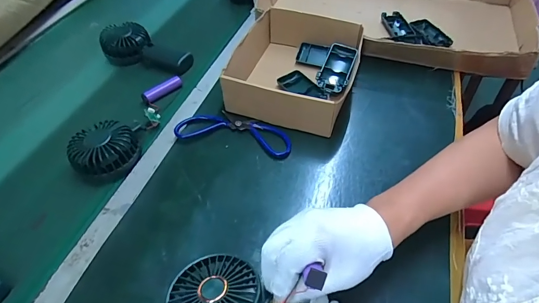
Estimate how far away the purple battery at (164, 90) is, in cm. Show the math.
Edge pixels: (143, 100), (181, 80)
Real size across the line of sight ≈ 7.4 cm
Size in pixels = √((181 − 143)² + (100 − 80)²) = 43 px
Focal length ≈ 340 px
Distance from the camera = focal length × real size / size in pixels = 340 × 7.4 / 43 = 58.5 cm
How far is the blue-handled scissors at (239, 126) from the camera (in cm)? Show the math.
Edge pixels: (177, 124), (291, 147)
Real size across the line of sight ≈ 17.4 cm
Size in pixels = √((291 − 177)² + (147 − 124)²) = 116 px
Distance from the camera = focal length × real size / size in pixels = 340 × 17.4 / 116 = 51.0 cm
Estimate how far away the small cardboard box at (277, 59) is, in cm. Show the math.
Edge pixels: (231, 55), (353, 83)
Real size across the line of sight ≈ 20.6 cm
Size in pixels = √((353 − 231)² + (83 − 55)²) = 125 px
Distance from the camera = focal length × real size / size in pixels = 340 × 20.6 / 125 = 56.0 cm
